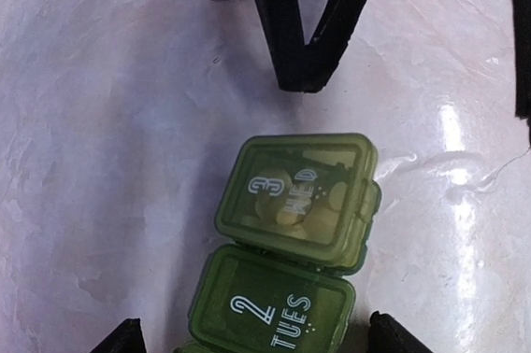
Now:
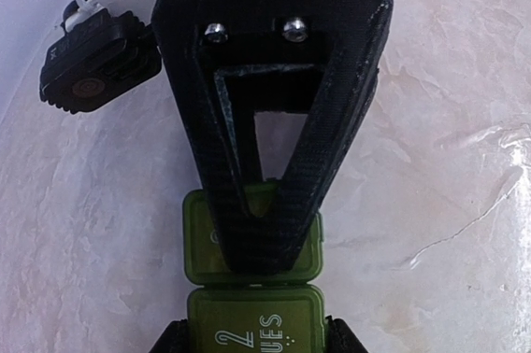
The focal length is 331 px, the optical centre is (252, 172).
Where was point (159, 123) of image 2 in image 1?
[118, 32]
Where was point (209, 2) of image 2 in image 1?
moved
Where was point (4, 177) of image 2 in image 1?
out of view
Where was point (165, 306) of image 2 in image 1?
[159, 290]
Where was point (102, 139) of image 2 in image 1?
[32, 64]
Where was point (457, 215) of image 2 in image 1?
[523, 131]
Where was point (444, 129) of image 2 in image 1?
[489, 44]
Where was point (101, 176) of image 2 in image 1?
[32, 110]
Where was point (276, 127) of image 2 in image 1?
hidden
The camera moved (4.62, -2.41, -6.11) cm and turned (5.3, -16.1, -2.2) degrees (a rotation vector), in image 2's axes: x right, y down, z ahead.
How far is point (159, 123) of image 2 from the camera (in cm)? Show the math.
Match in image 1: (118, 32)
Lens distortion: too large to triangulate
Estimated depth ≈ 23.1 cm
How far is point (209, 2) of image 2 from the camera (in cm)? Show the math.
Match in image 1: it moved, so can't triangulate
Estimated depth ≈ 8.1 cm
